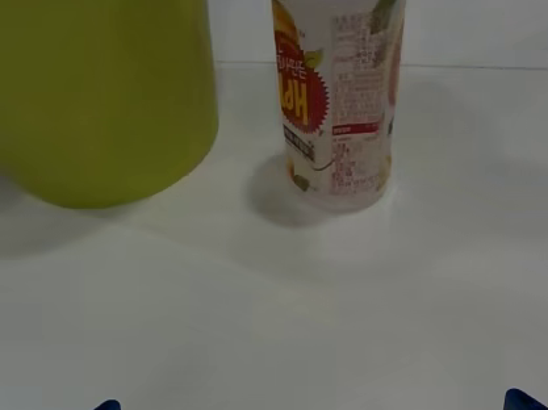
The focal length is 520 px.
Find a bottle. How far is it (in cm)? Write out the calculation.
Pixel: (338, 37)
Edges: (274, 26), (404, 26)
Size in the image = 404 − 274 = 130 px
True size ≈ 6.3 cm
Depth = focal length × true size ÷ size in the image = 520 × 6.3 ÷ 130 = 25.2 cm
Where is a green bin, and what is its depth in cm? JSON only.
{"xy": [105, 22], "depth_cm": 25.0}
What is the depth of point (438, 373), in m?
0.260
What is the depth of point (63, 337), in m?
0.281
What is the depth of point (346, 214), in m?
0.329
